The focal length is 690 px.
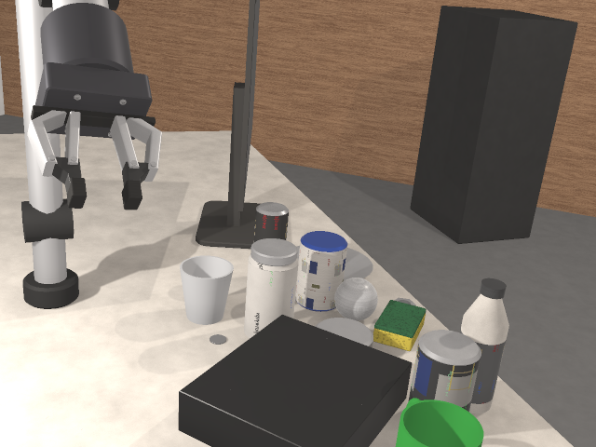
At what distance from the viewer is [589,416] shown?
80.93 inches

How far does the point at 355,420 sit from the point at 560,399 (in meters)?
1.60

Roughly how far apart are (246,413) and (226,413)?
0.02 meters

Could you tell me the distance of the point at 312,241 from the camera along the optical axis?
106.1 centimetres

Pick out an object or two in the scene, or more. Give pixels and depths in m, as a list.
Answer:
- monitor [214, 211]: 1.412 m
- mug [438, 426]: 0.744 m
- sponge [399, 325]: 1.007 m
- bottle [488, 339]: 0.832 m

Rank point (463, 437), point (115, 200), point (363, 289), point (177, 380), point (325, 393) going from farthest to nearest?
1. point (115, 200)
2. point (363, 289)
3. point (177, 380)
4. point (325, 393)
5. point (463, 437)

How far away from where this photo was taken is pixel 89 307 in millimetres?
1039

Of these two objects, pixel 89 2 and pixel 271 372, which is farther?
pixel 271 372

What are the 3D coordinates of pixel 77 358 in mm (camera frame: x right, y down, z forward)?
(-291, 178, 917)

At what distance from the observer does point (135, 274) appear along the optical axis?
115.1cm

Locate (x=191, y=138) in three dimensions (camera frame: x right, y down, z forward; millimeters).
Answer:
(-299, -239, 1939)

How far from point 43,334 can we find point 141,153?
2.878ft

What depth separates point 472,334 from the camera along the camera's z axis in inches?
33.02

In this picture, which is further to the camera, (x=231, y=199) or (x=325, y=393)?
(x=231, y=199)

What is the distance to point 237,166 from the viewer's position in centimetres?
130.4

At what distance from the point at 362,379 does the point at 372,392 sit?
2.6cm

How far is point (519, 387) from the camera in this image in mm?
2167

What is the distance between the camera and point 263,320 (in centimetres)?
96.2
